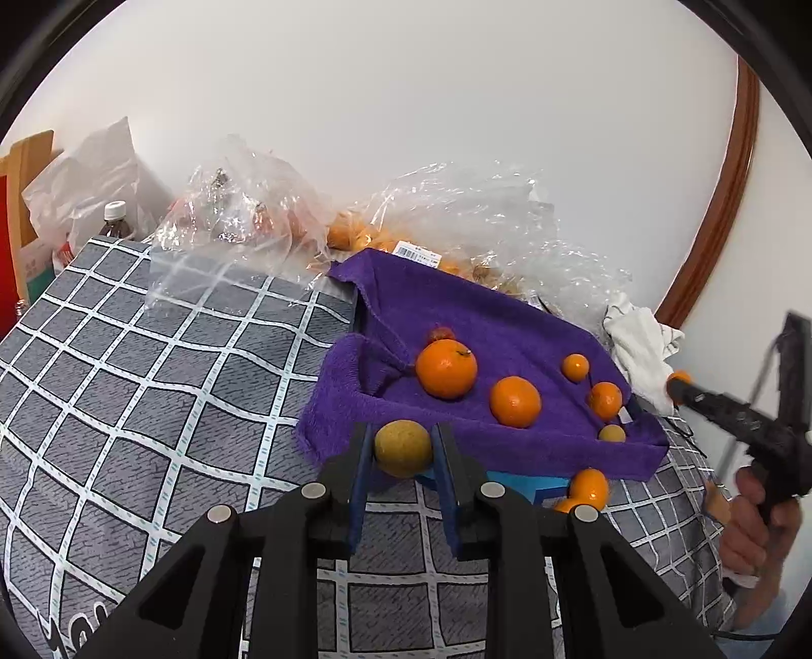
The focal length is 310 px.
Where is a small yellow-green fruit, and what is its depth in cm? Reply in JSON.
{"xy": [401, 442], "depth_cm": 10.8}
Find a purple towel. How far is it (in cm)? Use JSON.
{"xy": [412, 287], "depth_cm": 31.3}
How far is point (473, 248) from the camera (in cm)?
42.0
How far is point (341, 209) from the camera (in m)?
0.39
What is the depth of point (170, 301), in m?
0.19
